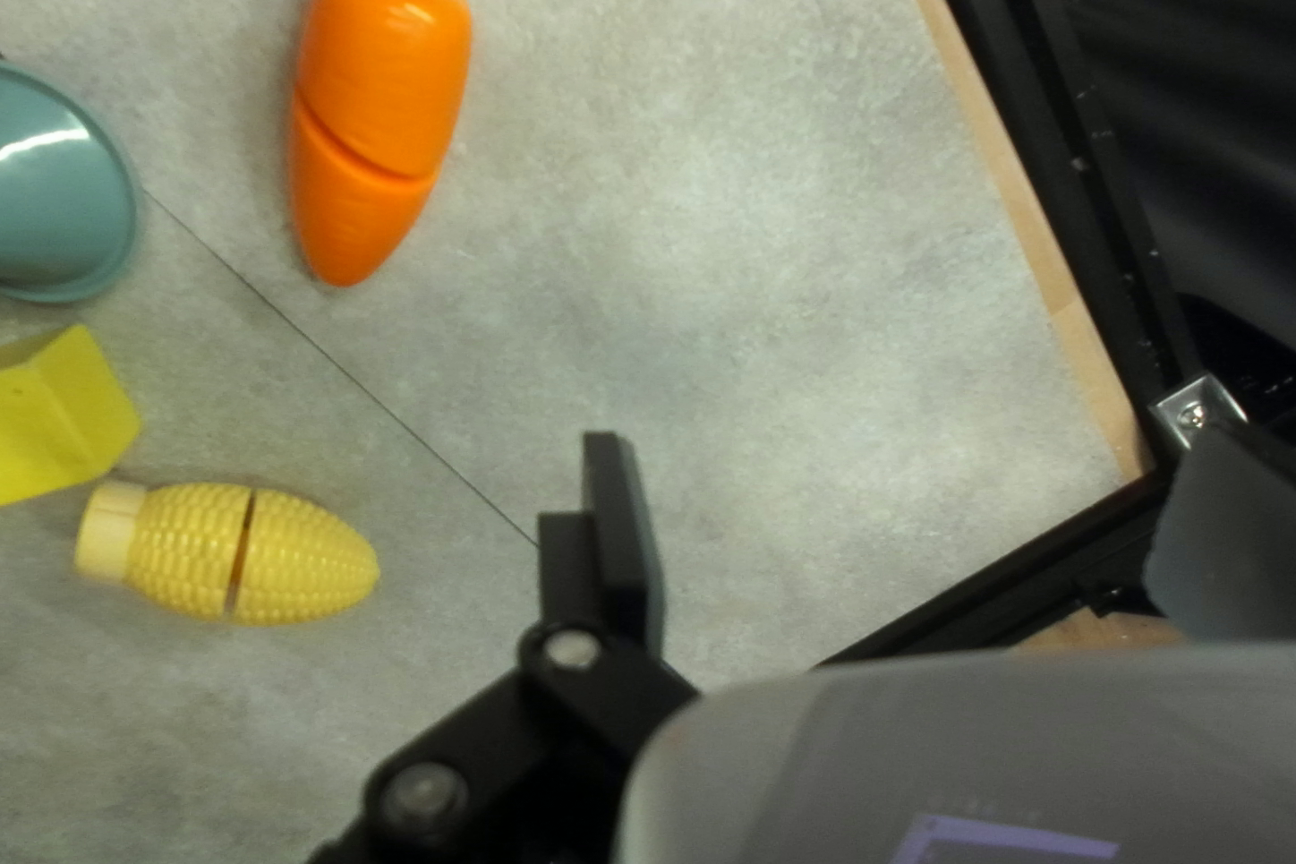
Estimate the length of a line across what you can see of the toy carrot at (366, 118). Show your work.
Physical size ≈ 3.2 cm
Edge pixels: (292, 110), (452, 129)
Size in the image = √((452 - 292)² + (129 - 110)²) = 161 px
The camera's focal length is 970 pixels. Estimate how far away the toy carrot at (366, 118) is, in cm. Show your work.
Depth = focal length × physical size / size in the image = 970 × 3.2 / 161 = 19.3 cm
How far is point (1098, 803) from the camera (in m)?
0.069
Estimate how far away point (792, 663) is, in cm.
34.9
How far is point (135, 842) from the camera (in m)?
0.358
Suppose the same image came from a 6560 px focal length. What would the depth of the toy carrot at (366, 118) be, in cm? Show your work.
Depth = focal length × physical size / size in the image = 6560 × 3.2 / 161 = 130.4 cm
